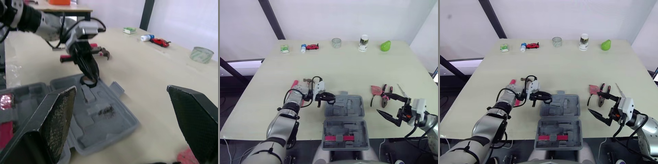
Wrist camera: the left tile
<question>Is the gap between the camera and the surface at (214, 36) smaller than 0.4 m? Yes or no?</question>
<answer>No.</answer>
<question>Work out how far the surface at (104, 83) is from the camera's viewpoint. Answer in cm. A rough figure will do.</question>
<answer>33 cm.</answer>
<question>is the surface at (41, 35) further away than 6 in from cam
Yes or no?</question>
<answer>Yes.</answer>
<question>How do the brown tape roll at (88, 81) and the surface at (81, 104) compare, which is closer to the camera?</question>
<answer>The surface at (81, 104).</answer>
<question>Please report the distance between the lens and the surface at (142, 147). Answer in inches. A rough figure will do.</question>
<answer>9 in.</answer>
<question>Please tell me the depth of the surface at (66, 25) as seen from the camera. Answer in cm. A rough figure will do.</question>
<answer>34 cm.</answer>
